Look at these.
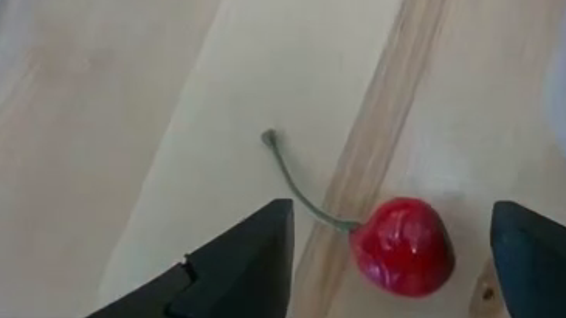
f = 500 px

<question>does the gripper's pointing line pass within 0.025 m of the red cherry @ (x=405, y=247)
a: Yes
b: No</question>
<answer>a</answer>
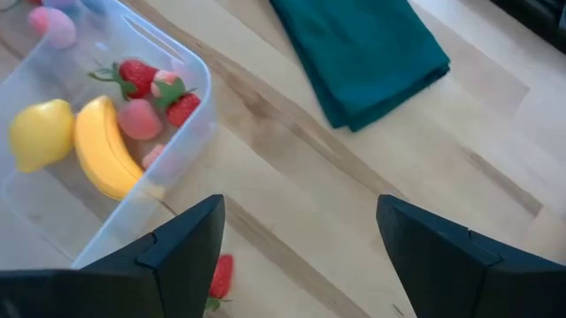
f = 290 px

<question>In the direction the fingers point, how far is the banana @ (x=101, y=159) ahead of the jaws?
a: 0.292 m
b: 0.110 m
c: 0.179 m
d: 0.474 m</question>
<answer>b</answer>
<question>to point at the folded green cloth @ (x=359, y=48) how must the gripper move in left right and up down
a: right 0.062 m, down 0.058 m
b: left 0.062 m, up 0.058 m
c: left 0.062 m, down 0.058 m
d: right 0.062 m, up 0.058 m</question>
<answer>d</answer>
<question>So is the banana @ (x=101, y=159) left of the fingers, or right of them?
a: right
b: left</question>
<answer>b</answer>
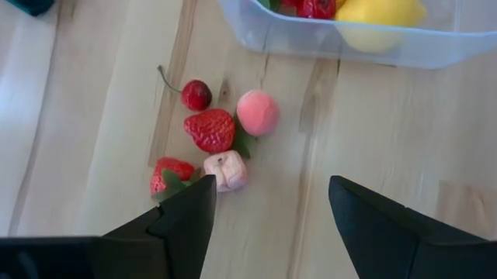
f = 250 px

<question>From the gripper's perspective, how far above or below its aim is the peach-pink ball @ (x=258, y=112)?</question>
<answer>up 0.016 m</answer>
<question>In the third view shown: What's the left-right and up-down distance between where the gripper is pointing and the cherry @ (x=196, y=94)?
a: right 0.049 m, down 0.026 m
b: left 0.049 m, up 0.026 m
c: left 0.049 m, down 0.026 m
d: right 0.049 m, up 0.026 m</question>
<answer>b</answer>
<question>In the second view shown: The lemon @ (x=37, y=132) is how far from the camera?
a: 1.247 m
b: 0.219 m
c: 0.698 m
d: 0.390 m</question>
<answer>b</answer>
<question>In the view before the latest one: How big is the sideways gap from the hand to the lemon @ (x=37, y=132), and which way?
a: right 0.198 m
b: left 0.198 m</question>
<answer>b</answer>
